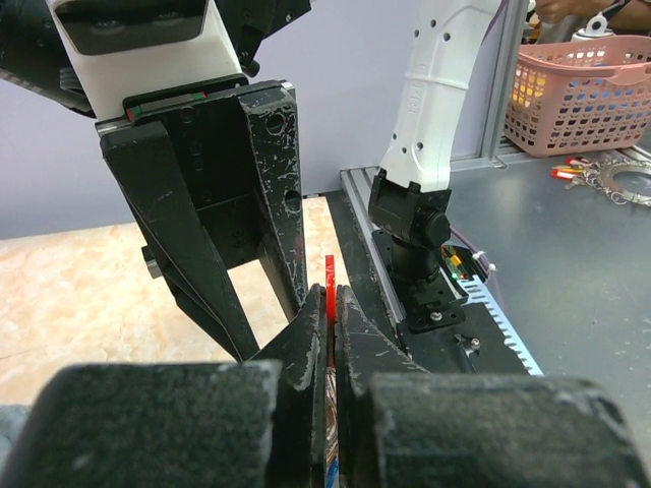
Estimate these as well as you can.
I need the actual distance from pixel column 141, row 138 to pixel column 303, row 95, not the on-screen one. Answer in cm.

60 cm.

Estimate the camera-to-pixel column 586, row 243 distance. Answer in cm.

57 cm.

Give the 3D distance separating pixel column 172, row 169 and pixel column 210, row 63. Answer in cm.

5 cm.

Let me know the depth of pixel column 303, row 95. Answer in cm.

69 cm.

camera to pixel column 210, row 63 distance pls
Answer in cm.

15 cm.

